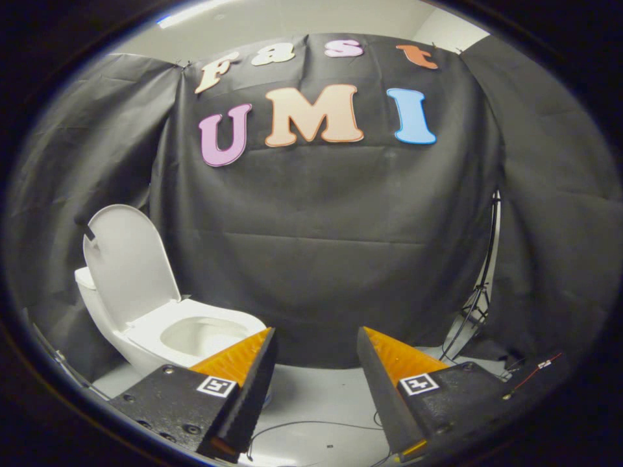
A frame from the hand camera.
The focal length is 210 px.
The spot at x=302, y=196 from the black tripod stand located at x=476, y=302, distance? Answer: Roughly 103 cm in a straight line.
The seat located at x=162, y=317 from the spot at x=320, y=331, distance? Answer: Roughly 64 cm in a straight line.
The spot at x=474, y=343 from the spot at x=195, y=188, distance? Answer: Roughly 172 cm in a straight line.
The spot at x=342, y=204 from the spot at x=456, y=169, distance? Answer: Roughly 48 cm in a straight line.
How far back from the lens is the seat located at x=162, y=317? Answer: About 55 cm from the camera.
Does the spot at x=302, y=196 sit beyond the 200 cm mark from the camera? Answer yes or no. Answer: no
